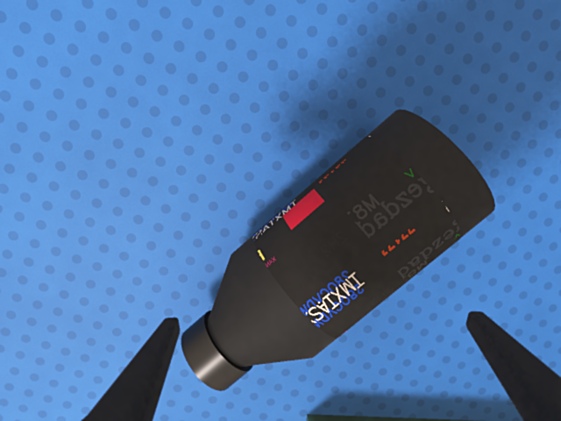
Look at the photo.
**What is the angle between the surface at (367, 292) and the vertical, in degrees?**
69

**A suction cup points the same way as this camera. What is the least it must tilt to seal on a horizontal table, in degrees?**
14

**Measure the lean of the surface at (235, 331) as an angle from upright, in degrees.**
53

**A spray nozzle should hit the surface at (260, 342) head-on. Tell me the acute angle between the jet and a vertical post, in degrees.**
29

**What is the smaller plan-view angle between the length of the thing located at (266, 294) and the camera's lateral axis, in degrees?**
41

